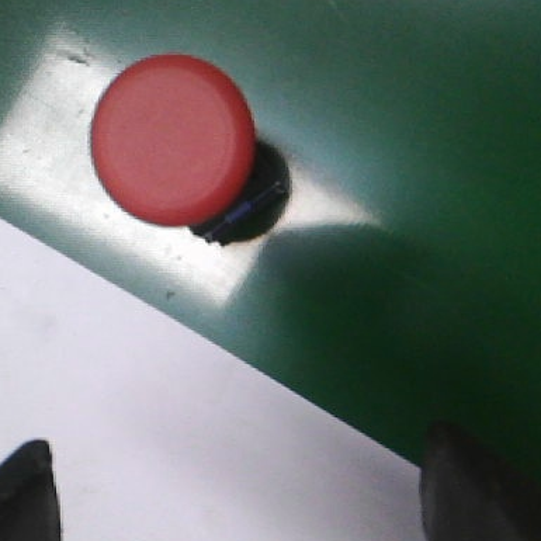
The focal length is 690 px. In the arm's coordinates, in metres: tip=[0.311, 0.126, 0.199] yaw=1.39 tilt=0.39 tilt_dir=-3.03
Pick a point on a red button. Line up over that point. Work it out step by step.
Red button: pixel (172, 122)
Spot straight below the gripper: (280, 399)
Error right in the picture ≈ -0.008 m
Error up in the picture ≈ 0.059 m
Picture right, in the arm's axes = (cos(yaw), sin(yaw)) = (cos(1.39), sin(1.39)) = (0.180, 0.984)
Picture up, in the arm's axes = (-sin(yaw), cos(yaw)) = (-0.984, 0.180)
Move = error right × picture right + error up × picture up = -0.008 × (0.180, 0.984) + 0.059 × (-0.984, 0.180) = (-0.059, 0.003) m
Target = tip + move = (0.311, 0.126) + (-0.059, 0.003) = (0.252, 0.129) m
Distance to move = √((-0.059)² + 0.003²) = 0.059 m
Lined up before moving (within 0.02 m)? 0.059 ≥ 0.02, so no
